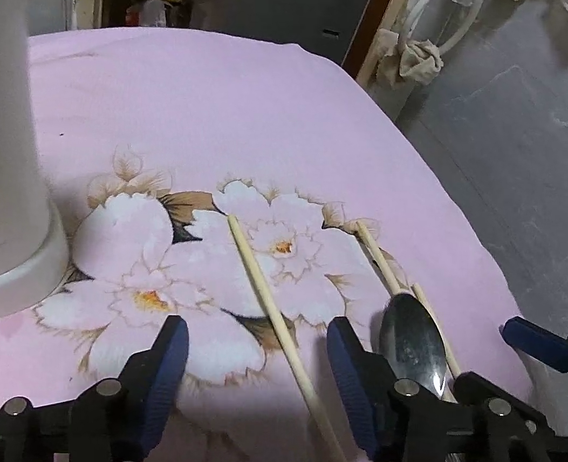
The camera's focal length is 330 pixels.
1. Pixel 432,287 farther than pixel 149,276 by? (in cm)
5.3
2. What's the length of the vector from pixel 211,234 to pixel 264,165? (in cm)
7.2
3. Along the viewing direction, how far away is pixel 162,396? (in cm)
8.0
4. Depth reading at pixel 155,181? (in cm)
17.0
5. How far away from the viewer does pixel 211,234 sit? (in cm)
15.8
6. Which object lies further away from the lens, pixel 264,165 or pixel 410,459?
pixel 264,165
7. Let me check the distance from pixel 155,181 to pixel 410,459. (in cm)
16.9
